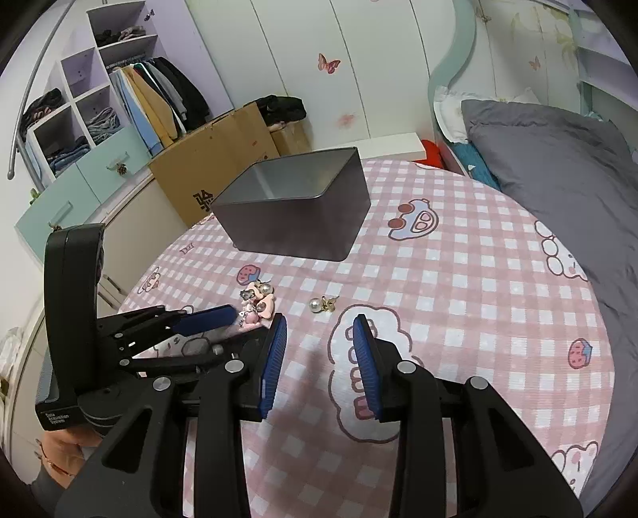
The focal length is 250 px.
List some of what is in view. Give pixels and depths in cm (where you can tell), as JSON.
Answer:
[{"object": "open wardrobe", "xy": [99, 92]}, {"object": "big cardboard box", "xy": [211, 159], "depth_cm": 75.2}, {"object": "smaller box", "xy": [288, 137], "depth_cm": 108.9}, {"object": "grey duvet", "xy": [558, 167]}, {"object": "pink-and-white checked tablecloth", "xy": [458, 279], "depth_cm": 16.3}]

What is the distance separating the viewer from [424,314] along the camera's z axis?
0.506 feet

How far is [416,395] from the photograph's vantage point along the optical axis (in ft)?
0.209

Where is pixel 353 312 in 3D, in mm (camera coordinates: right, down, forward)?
(25, 38, 175)

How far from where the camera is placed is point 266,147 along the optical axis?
3.109ft

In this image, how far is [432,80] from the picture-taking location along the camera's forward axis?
90.8 centimetres

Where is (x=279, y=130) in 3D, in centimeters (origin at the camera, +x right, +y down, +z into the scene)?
(-17.9, -59.9, 102.5)

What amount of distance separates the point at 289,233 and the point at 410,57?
1278 millimetres

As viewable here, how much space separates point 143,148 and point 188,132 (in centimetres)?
28.2

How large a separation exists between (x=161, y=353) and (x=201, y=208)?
2.860ft

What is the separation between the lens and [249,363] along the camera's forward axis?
3.07 inches

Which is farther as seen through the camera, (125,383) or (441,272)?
(441,272)

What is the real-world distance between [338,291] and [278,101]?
1.120 metres

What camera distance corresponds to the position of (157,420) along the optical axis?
0.045 m

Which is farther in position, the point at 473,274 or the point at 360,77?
the point at 360,77

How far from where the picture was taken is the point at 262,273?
0.237 m

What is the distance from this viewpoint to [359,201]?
22.9cm

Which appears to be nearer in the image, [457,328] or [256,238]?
[457,328]
